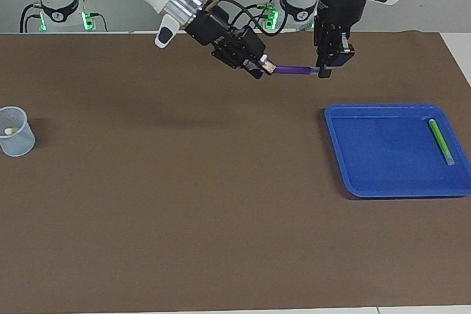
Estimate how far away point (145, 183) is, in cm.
94.4
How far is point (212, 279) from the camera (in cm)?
82.1
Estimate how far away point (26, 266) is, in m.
0.828
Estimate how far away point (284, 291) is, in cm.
80.6
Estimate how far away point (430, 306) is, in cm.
79.8
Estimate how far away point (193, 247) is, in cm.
86.0
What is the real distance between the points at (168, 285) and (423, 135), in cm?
76.3
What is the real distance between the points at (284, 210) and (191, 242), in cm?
23.0
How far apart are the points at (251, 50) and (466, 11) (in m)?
1.994
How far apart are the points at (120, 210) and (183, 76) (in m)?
0.432
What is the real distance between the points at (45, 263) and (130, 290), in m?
0.194
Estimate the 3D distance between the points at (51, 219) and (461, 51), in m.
1.298
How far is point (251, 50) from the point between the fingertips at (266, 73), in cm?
8.4
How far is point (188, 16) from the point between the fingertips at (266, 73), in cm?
19.0
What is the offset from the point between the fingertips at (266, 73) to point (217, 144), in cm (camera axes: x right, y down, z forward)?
-7.0, 16.1, 26.7
